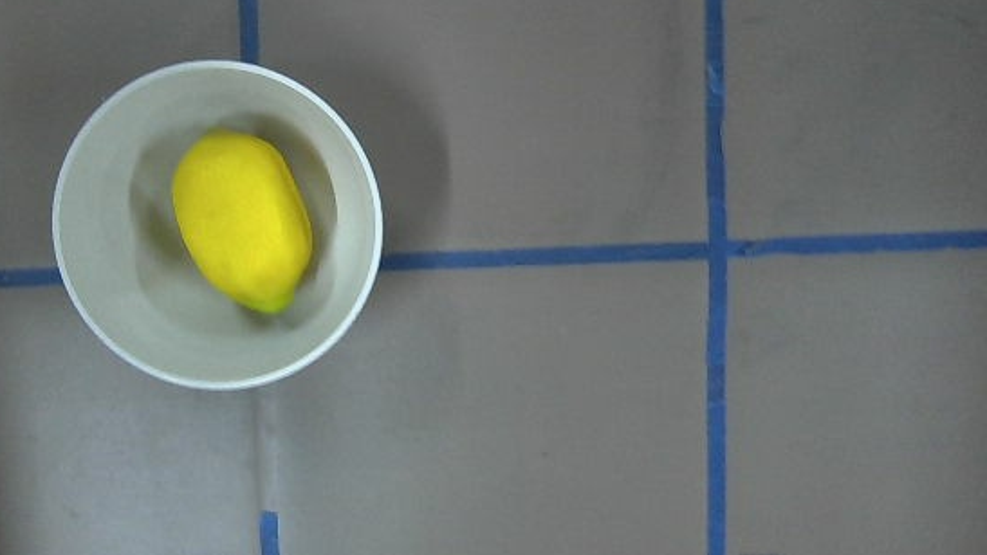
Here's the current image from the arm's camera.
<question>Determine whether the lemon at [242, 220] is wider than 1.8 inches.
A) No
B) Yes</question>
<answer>B</answer>
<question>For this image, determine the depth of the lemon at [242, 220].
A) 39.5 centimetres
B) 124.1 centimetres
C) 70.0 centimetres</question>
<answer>A</answer>
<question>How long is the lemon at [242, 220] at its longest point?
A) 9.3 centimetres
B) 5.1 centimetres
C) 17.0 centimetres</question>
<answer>A</answer>
